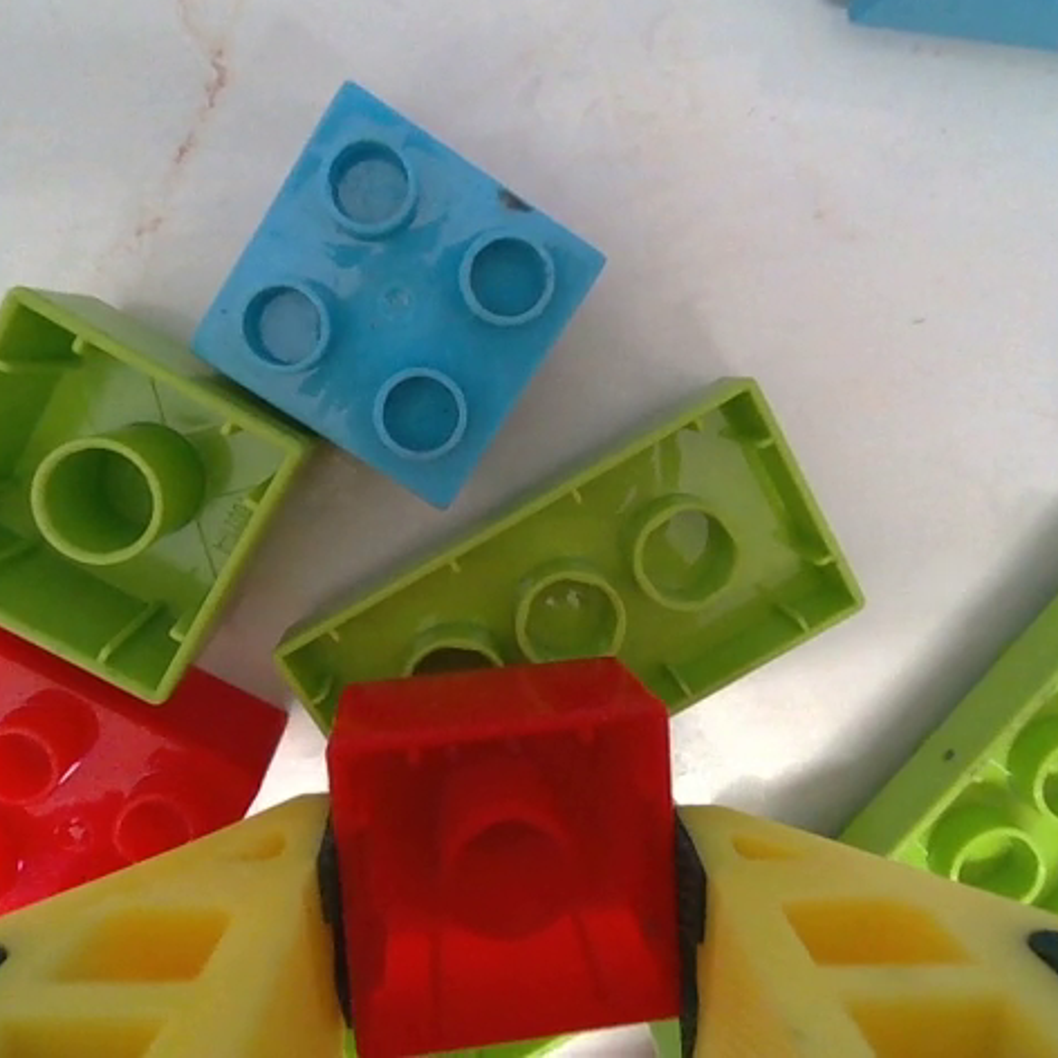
Question: With the camera looking straight north, which compass direction, east or west, leads from the long lime brick located at 572,561 toward the lime square brick located at 93,487?
Answer: west

Question: After swapping the lime square brick located at 93,487 with the small red brick located at 500,834, is the lime square brick located at 93,487 on the right or left side of the small red brick located at 500,834, as seen by the camera?
Answer: right

Question: If the photo is flipped horizontally, on which side of the light-blue square brick located at 400,292 would the long lime brick located at 572,561 appear: right or left?
Answer: left

